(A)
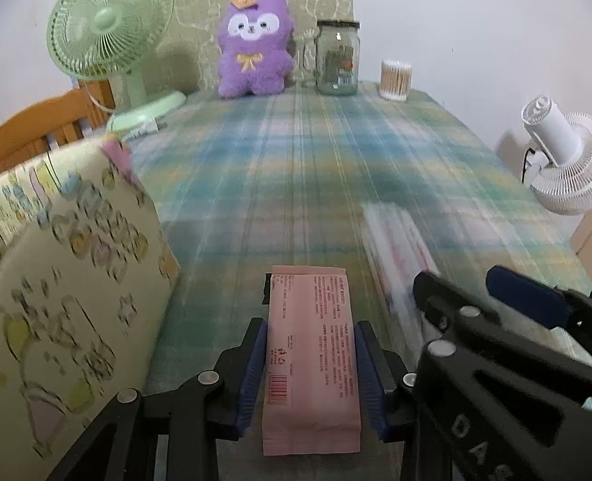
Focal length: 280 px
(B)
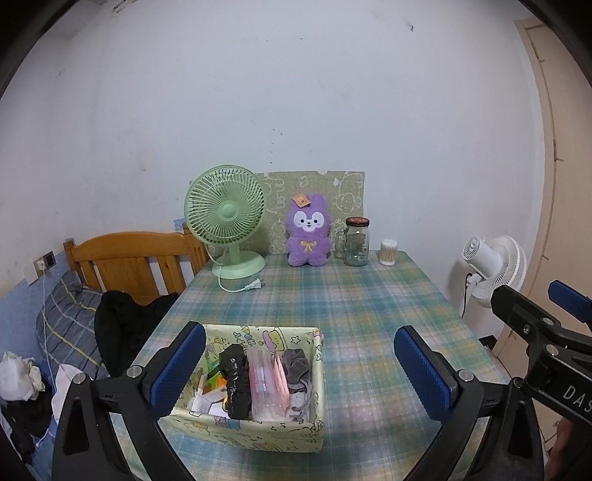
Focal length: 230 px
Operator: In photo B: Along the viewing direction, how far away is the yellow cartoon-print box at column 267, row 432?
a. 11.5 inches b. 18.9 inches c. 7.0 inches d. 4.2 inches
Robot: c
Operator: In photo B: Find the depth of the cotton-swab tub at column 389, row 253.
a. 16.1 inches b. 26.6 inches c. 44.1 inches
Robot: b
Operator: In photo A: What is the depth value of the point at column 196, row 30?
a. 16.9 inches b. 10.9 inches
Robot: a
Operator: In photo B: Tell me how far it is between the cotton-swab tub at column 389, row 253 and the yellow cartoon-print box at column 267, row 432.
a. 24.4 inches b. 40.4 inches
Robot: a
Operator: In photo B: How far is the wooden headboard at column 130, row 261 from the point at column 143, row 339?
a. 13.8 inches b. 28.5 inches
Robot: a
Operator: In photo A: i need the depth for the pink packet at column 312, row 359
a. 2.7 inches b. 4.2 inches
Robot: b
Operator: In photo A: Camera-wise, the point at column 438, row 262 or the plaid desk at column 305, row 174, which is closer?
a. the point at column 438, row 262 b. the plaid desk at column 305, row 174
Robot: a
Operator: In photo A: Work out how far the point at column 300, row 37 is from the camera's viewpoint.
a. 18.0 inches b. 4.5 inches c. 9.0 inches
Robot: a
